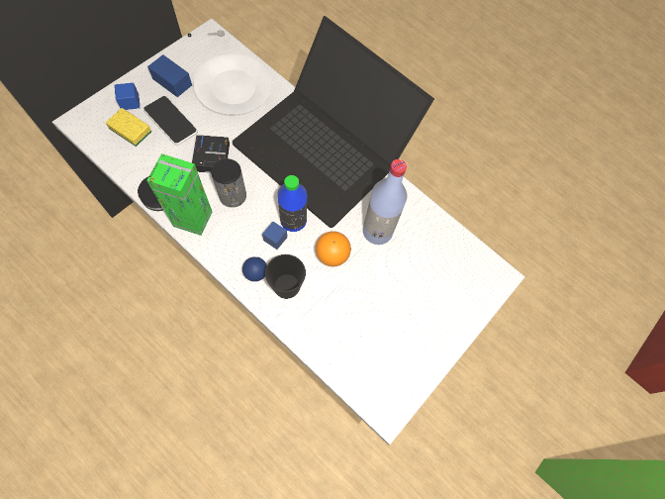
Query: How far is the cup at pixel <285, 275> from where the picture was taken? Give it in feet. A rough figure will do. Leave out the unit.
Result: 4
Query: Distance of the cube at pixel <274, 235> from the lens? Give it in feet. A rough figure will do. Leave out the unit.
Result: 4
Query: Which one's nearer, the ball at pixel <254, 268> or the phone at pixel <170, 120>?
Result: ball
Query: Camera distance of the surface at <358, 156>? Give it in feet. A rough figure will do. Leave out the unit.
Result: 4
